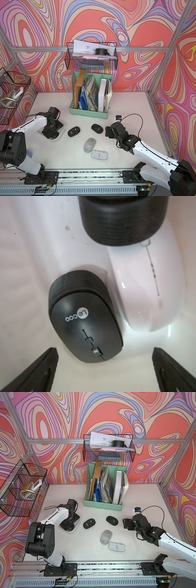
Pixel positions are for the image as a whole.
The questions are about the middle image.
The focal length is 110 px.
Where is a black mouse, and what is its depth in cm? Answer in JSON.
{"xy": [84, 325], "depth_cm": 9.5}
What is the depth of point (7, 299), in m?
0.086
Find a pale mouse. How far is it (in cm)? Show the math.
Pixel: (147, 290)
Endpoints: (117, 286), (183, 268)
Span in the image = sqrt((183 - 117)**2 + (286 - 268)**2) = 68 px
Physical span ~ 5.6 cm
Depth = focal length * physical span / span in the image = 110 * 5.6 / 68 = 9.1 cm
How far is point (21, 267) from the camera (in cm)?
10.1
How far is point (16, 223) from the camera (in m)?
0.100
